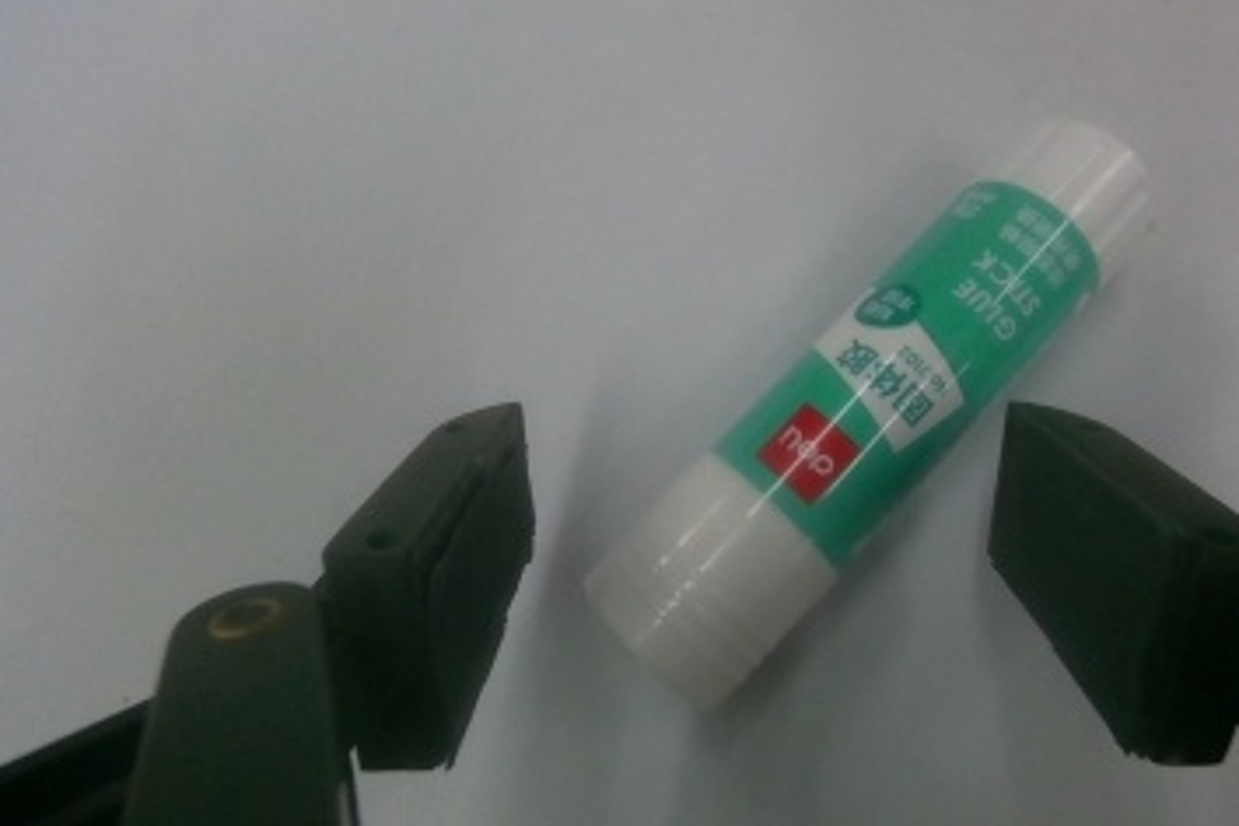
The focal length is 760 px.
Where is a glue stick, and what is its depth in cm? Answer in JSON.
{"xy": [736, 551], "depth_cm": 10.1}
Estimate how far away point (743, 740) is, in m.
0.117
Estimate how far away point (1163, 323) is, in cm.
12.5
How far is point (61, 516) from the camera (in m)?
0.130
